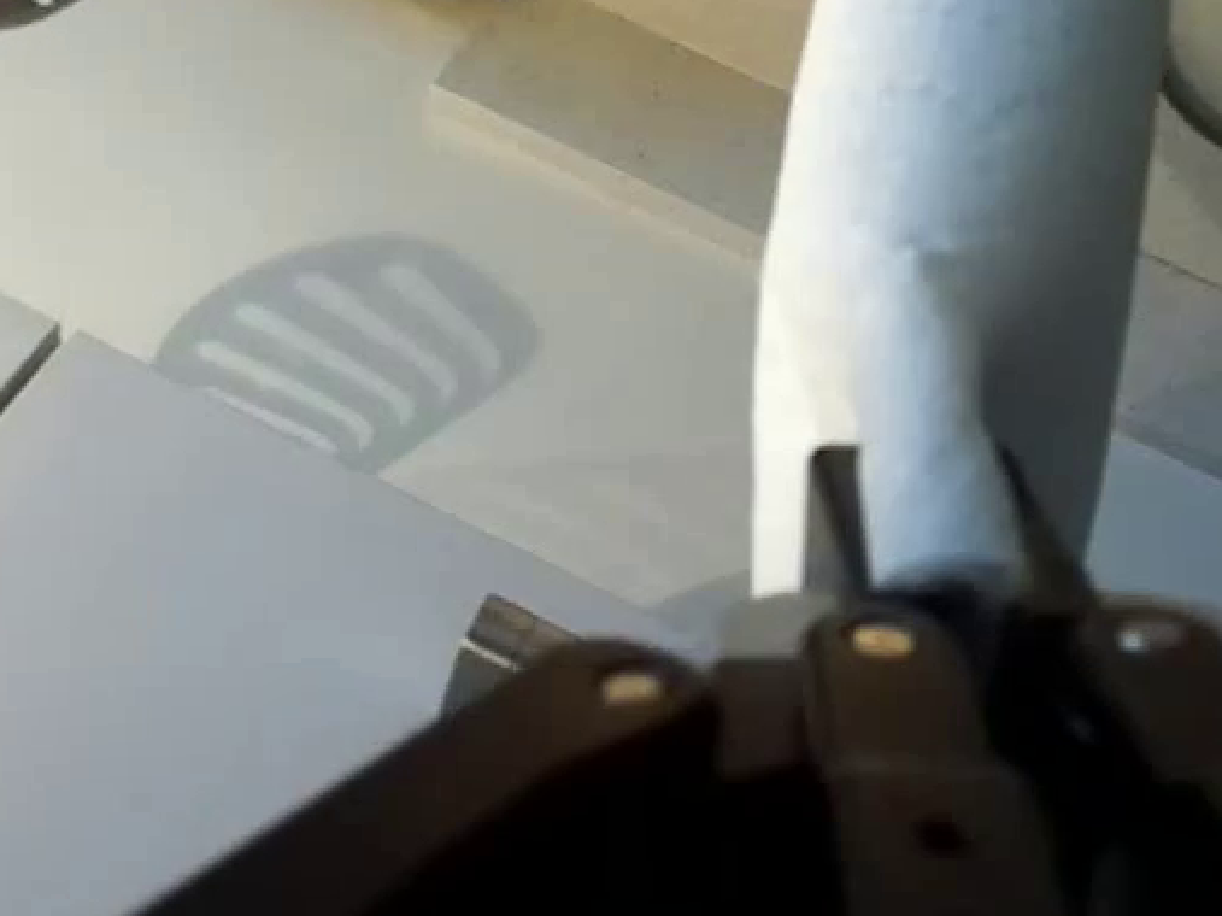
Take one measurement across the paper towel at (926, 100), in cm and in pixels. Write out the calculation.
Actual span ≈ 3.8 cm
Edge pixels: (797, 82), (1148, 132)
Apparent span = √((1148 - 797)² + (132 - 82)²) = 355 px
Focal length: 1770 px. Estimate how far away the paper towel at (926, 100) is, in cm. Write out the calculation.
Distance from the camera = focal length · actual span / apparent span = 1770 · 3.8 / 355 = 18.9 cm
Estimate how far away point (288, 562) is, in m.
0.567
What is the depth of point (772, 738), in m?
0.123
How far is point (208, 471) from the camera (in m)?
0.580
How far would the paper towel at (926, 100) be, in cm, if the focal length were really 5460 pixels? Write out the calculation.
Distance from the camera = focal length · actual span / apparent span = 5460 · 3.8 / 355 = 58.4 cm
